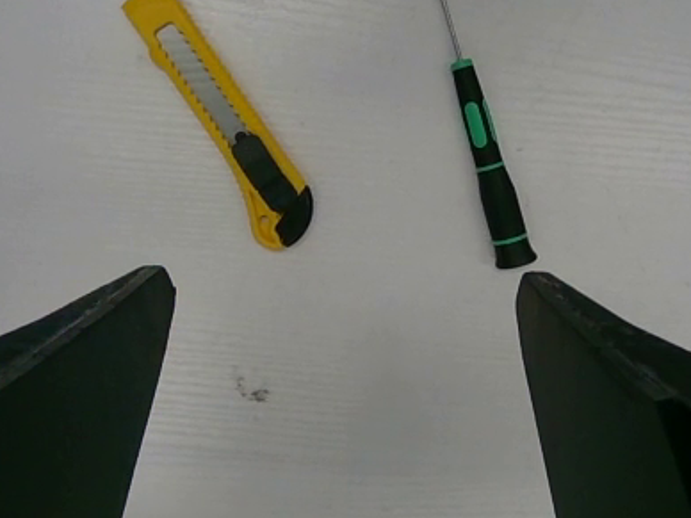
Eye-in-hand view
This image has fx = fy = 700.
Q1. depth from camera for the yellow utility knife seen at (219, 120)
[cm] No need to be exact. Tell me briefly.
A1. The depth of the yellow utility knife seen at (219, 120) is 31 cm.

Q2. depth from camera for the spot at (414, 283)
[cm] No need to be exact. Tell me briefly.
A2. The depth of the spot at (414, 283) is 33 cm.

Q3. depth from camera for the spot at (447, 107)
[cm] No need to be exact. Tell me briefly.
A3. The depth of the spot at (447, 107) is 32 cm.

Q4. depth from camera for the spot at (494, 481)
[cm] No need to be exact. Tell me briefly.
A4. The depth of the spot at (494, 481) is 35 cm.

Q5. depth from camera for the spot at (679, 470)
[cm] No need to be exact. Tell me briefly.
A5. The depth of the spot at (679, 470) is 7 cm.

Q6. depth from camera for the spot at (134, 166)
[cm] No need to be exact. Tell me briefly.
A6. The depth of the spot at (134, 166) is 31 cm.

